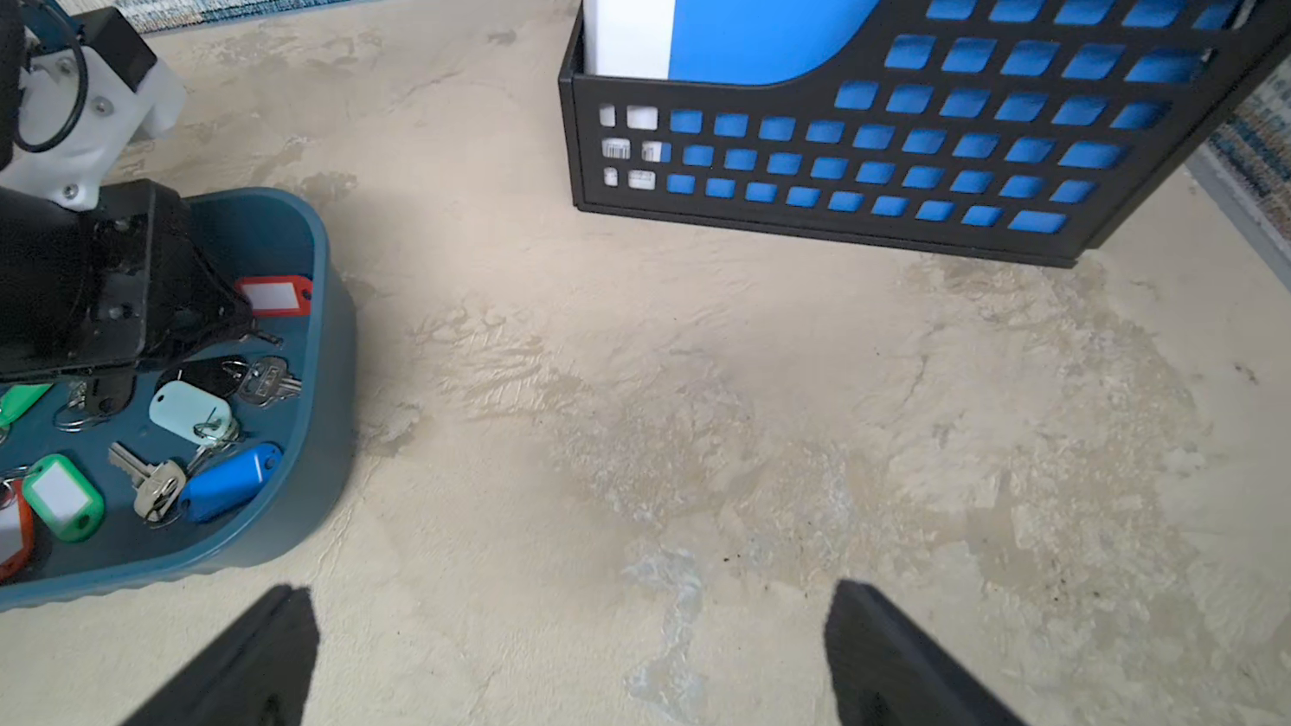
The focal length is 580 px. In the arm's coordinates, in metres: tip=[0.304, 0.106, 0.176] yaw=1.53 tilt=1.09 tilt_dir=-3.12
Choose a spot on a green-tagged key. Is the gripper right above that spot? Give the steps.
Green-tagged key: pixel (61, 494)
Going straight down, the gripper lands at: (615, 691)
Error right in the image ~ -0.263 m
Error up in the image ~ 0.072 m
Image right, in the arm's axes = (cos(yaw), sin(yaw)) = (cos(1.53), sin(1.53)) = (0.041, 0.999)
Image up, in the arm's axes = (-sin(yaw), cos(yaw)) = (-0.999, 0.041)
Move = error right * image right + error up * image up = -0.263 * (0.041, 0.999) + 0.072 * (-0.999, 0.041) = (-0.083, -0.260) m
Goal = tip + move = (0.304, 0.106) + (-0.083, -0.260) = (0.221, -0.154) m
Length of the move = sqrt((-0.083)**2 + (-0.260)**2) = 0.273 m
Lined up (within 0.02 m)? 0.273 >= 0.02, so no
